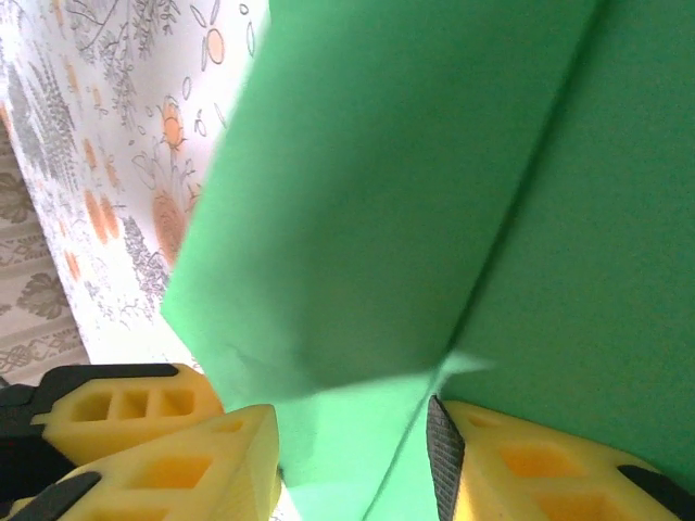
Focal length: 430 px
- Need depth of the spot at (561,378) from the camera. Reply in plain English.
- From the lens, the spot at (561,378) is about 7.0 cm away.
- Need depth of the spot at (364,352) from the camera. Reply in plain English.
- From the lens, the spot at (364,352) is about 9.1 cm away.
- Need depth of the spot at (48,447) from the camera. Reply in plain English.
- From the lens, the spot at (48,447) is about 11.5 cm away.
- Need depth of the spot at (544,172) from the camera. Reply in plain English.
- From the lens, the spot at (544,172) is about 6.1 cm away.
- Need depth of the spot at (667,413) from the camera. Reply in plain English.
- From the lens, the spot at (667,413) is about 6.0 cm away.
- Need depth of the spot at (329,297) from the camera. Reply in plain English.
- From the lens, the spot at (329,297) is about 8.7 cm away.
